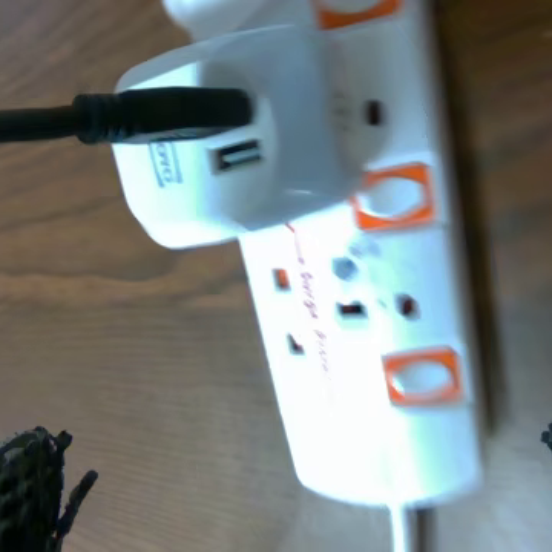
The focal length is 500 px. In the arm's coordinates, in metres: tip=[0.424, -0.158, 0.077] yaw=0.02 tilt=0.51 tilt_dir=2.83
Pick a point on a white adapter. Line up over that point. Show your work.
White adapter: pixel (218, 186)
Where the gripper would land: (388, 342)
Offset right in the picture ≈ -0.033 m
Offset up in the picture ≈ 0.048 m
Picture right, in the arm's axes = (cos(yaw), sin(yaw)) = (cos(0.02), sin(0.02)) = (1.000, 0.020)
Picture up, in the arm's axes = (-sin(yaw), cos(yaw)) = (-0.020, 1.000)
Move = offset right × picture right + offset up × picture up = -0.033 × (1.000, 0.020) + 0.048 × (-0.020, 1.000) = (-0.034, 0.047) m
New position = tip + move = (0.424, -0.158) + (-0.034, 0.047) = (0.390, -0.111) m
Length of the move = √((-0.034)² + 0.047²) = 0.058 m
Lined up already (within 0.02 m)? 0.058 ≥ 0.02, so no
